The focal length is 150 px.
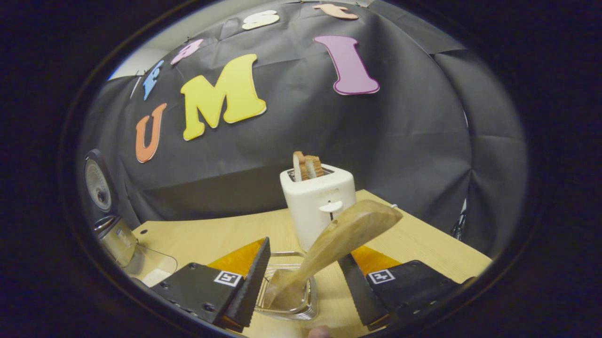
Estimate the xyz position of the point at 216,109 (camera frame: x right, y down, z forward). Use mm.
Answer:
(-298, -253, 418)

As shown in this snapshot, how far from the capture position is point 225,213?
1.675 ft

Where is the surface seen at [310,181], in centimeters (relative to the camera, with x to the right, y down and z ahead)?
(1.5, 1.8, 26.9)

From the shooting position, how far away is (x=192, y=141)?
0.438 m

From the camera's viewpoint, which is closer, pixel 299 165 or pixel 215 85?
pixel 299 165

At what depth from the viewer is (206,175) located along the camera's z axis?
455 millimetres

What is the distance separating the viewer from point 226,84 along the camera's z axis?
400mm

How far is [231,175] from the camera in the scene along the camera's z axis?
0.460 m

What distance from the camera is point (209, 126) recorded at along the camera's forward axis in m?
0.431

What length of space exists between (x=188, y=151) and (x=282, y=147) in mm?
369

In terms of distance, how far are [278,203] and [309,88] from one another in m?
0.439

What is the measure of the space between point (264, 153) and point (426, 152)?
0.584 metres

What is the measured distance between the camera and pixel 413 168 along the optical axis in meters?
0.450

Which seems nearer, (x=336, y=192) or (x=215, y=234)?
(x=336, y=192)

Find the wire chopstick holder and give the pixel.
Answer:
(291, 293)

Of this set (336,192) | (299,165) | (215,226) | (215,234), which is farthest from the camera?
(215,226)

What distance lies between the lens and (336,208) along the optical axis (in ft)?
0.772

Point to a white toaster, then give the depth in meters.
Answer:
(319, 202), 0.239 meters

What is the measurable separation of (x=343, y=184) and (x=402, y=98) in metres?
0.456

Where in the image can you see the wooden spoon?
(348, 232)
